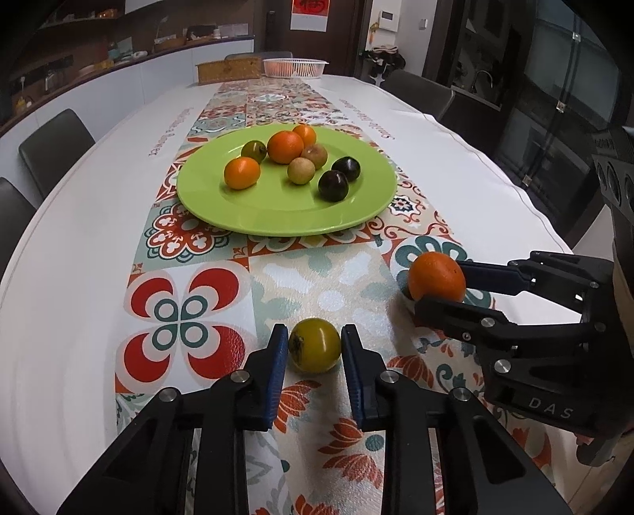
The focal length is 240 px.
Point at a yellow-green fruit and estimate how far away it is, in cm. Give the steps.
Position in the image: (315, 351)
Endpoints: (313, 317), (316, 374)
Apparent size = sqrt((316 - 313)**2 + (374 - 317)**2) = 57 px
Physical size ~ 2.8 cm
Depth = focal length * physical size / apparent size = 240 * 2.8 / 57 = 11.8 cm
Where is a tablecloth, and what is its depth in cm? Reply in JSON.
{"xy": [325, 277], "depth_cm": 16.5}
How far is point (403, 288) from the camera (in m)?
0.165
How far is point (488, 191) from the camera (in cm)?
29.0
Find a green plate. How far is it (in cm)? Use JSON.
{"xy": [277, 214], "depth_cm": 18.0}
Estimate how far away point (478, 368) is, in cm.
12.9
